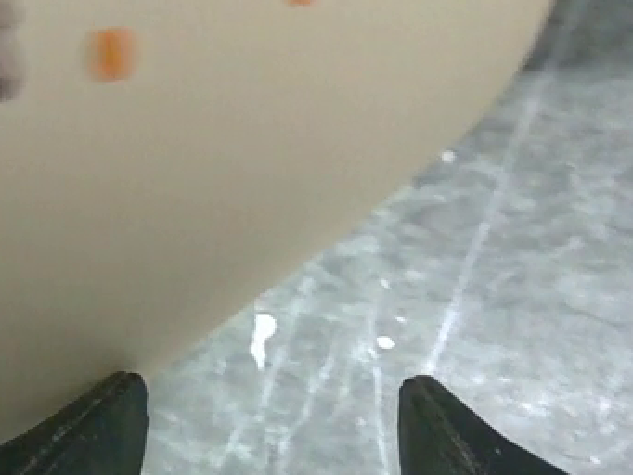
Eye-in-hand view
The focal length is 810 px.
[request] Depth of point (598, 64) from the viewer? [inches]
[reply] 12.0 in
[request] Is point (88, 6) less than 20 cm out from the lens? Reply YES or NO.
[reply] YES
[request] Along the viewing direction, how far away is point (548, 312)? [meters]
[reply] 0.330 m
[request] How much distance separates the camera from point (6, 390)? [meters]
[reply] 0.127 m
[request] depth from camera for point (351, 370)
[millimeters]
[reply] 402 mm
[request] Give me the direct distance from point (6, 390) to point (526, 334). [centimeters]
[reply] 25.2 cm
